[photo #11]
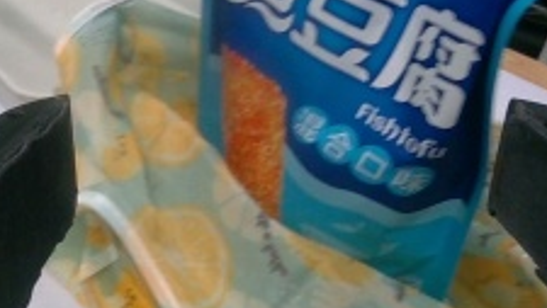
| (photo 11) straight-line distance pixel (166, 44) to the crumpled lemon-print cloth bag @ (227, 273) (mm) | 132 |
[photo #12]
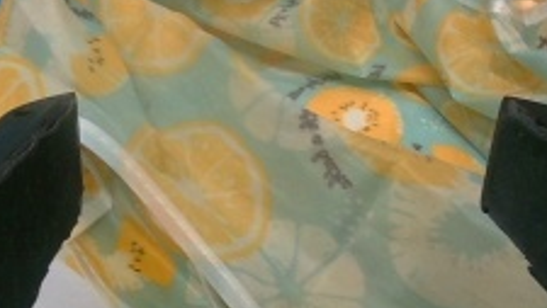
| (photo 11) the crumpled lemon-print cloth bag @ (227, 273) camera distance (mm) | 222 |
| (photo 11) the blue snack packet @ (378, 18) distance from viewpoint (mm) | 191 |
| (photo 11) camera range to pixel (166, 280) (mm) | 211 |
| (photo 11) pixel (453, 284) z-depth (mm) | 256 |
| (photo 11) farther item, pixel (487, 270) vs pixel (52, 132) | pixel (487, 270) |
